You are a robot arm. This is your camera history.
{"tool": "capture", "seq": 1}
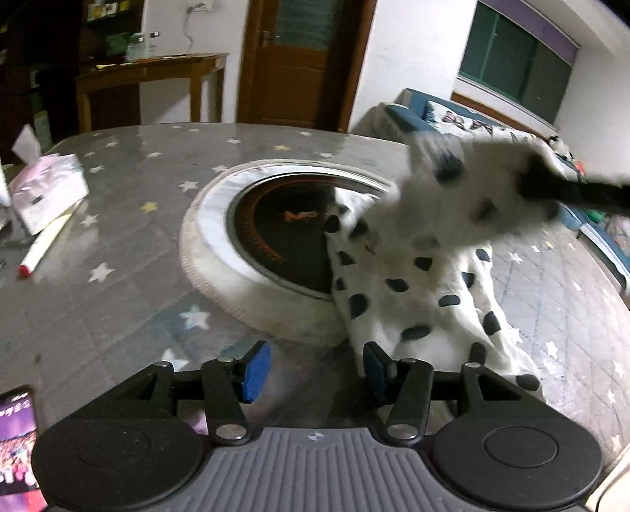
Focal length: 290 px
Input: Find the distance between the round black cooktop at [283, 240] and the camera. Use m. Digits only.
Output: 0.282
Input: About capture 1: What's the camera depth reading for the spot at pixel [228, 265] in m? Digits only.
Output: 0.245
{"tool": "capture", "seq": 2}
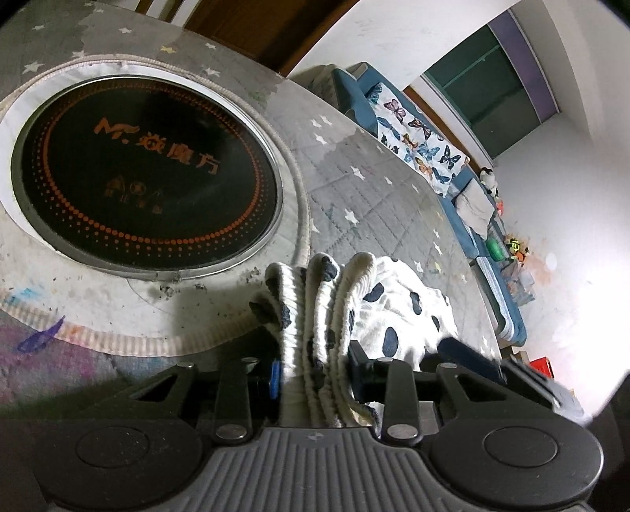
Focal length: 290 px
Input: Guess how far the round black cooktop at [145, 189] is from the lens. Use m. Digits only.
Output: 0.166
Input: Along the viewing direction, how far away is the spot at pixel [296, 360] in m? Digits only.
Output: 0.117
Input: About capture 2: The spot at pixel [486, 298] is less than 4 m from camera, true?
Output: Yes.
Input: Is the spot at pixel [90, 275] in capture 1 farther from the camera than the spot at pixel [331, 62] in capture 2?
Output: No.
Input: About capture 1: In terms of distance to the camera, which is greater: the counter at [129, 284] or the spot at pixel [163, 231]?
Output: spot at pixel [163, 231]
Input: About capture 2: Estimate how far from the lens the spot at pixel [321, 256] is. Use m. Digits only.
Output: 0.146
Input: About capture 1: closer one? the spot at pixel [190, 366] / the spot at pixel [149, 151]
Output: spot at pixel [190, 366]
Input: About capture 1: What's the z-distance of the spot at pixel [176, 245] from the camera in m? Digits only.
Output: 0.247
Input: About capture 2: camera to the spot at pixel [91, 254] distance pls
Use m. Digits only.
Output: 0.124
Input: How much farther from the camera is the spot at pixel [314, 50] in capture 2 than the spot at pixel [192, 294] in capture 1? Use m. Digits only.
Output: 1.410
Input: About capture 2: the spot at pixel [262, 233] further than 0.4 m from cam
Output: No.
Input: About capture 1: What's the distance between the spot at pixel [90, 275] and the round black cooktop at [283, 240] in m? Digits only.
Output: 0.188
